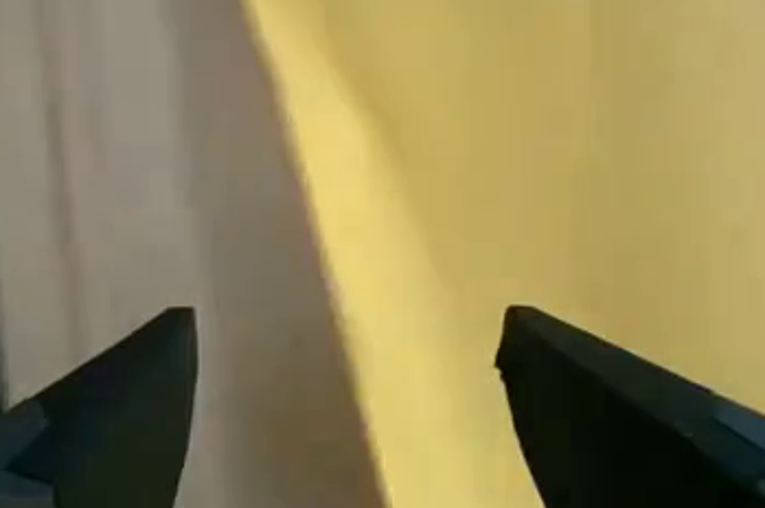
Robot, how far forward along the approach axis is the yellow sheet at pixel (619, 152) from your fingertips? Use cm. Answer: 4.4cm
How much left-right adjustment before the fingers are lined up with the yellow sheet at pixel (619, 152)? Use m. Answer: right 0.056m
